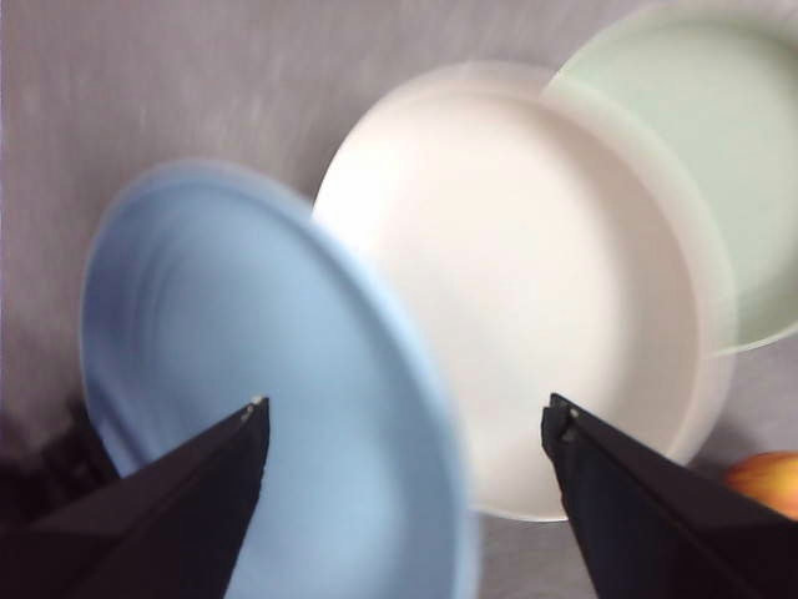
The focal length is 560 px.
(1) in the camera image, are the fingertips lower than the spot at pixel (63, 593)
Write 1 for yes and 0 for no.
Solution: 0.
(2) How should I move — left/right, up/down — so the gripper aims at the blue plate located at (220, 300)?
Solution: You'd go 6.8 cm to the left and 0.0 cm up.
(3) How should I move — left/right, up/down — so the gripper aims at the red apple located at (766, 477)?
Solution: You'd go 19.7 cm to the right and 12.9 cm down.
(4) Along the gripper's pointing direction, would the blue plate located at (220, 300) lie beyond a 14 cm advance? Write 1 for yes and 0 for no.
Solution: 0
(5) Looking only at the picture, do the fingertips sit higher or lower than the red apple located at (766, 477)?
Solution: In the picture, the fingertips appear higher than the red apple located at (766, 477).
